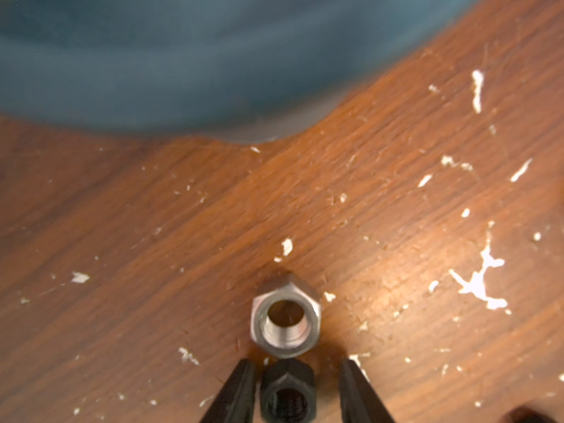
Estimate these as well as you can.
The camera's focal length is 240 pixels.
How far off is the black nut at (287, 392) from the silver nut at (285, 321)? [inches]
1.0

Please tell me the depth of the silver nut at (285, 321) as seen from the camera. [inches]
3.5

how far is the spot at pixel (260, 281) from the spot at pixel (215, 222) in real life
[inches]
1.0

